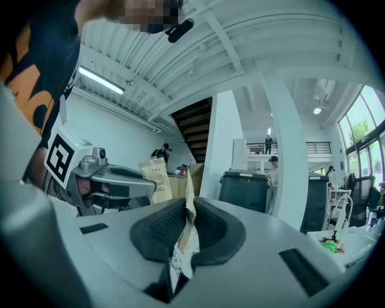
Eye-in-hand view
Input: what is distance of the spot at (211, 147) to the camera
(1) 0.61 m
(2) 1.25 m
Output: (2) 1.25 m
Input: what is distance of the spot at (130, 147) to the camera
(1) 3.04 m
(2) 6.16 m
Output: (1) 3.04 m
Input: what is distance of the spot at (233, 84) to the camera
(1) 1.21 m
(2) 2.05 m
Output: (1) 1.21 m
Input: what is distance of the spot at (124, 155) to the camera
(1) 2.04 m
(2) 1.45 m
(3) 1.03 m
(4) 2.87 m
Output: (4) 2.87 m
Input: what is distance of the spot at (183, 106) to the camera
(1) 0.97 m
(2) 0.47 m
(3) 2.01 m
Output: (3) 2.01 m
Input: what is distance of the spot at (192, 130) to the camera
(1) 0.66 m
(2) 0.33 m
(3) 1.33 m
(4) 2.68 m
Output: (4) 2.68 m
